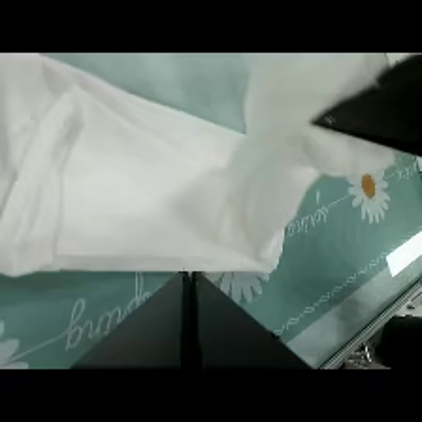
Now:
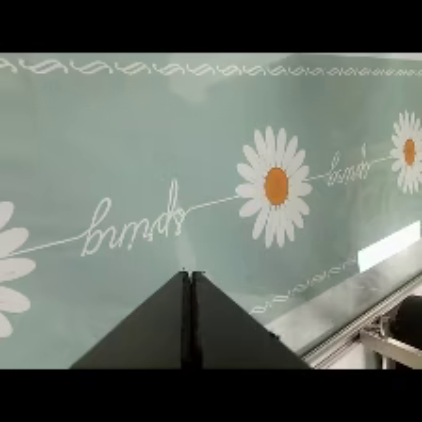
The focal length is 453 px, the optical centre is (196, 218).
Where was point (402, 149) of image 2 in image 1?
[360, 185]
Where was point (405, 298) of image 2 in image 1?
[388, 321]
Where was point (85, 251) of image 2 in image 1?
[68, 346]
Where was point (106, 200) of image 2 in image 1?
[80, 301]
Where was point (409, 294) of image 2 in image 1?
[392, 316]
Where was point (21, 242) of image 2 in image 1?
[14, 350]
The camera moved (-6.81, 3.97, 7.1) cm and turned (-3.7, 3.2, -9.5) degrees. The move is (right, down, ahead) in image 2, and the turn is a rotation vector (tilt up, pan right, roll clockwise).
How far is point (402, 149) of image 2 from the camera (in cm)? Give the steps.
Match in image 1: (360, 185)
Lens distortion: small
Corrected for the turn = (360, 185) rotated by (3.7, -3.2, 9.5) degrees = (338, 182)
Parallax in x = 338 − 402 = -64 px
Pixels from centre = 338 − 196 = 142 px
Depth = (focal length × move right − pixels from centre × move ahead) ÷ parallax = (453 × (-6.81) − 142 × 7.1) ÷ (-64) = (-3084.93 − 1008.2) ÷ (-64) = -4093.13 ÷ (-64) = 64.0 cm
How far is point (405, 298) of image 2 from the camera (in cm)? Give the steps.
Match in image 1: (388, 321)
Lens distortion: small
Corrected for the turn = (388, 321) rotated by (3.7, -3.2, 9.5) degrees = (340, 316)
Parallax in x = 340 − 405 = -65 px
Pixels from centre = 340 − 196 = 144 px
Depth = (focal length × move right − pixels from centre × move ahead) ÷ parallax = (453 × (-6.81) − 144 × 7.1) ÷ (-65) = (-3084.93 − 1022.4) ÷ (-65) = -4107.33 ÷ (-65) = 63.2 cm
